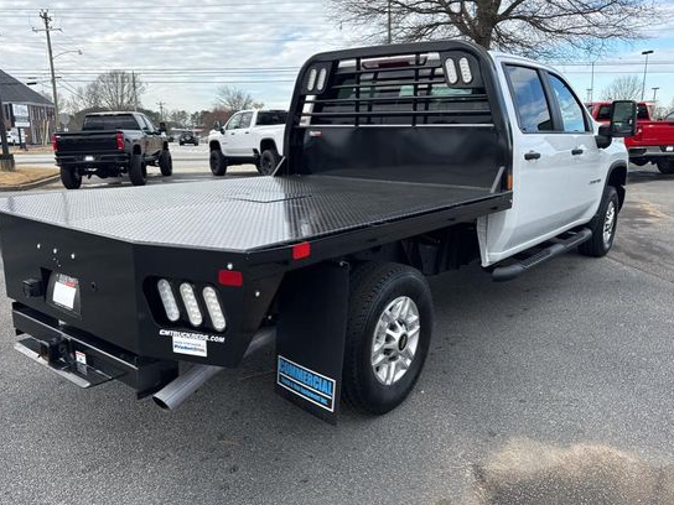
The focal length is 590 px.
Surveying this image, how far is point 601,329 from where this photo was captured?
15.5 feet

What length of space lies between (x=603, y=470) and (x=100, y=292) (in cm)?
247

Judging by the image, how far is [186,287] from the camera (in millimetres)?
2376

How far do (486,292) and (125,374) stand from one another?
12.7ft

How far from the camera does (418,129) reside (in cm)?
472

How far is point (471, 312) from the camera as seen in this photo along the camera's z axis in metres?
5.12

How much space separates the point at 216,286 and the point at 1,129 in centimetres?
1799

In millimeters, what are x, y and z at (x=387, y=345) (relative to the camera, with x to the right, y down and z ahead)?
(270, 505, 3219)

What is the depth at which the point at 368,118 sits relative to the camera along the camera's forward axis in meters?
5.14

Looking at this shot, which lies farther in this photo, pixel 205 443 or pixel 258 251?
pixel 205 443

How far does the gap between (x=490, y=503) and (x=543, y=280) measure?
154 inches

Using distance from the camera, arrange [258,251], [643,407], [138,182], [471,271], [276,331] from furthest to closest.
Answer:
[138,182] → [471,271] → [643,407] → [276,331] → [258,251]

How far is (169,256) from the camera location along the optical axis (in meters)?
2.33

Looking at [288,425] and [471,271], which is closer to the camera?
[288,425]

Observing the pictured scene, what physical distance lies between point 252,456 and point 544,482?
4.56 ft

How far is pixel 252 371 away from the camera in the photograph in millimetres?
3888

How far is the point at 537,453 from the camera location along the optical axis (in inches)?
118

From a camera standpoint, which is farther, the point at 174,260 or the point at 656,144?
the point at 656,144

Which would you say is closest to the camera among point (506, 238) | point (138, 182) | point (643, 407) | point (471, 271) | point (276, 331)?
point (276, 331)

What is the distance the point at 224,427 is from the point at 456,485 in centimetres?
126

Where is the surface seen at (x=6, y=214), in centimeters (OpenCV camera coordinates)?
(-180, -21, 319)

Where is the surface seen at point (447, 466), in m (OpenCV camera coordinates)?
(0.53, 1.03, 2.88)

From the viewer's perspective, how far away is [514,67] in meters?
4.75
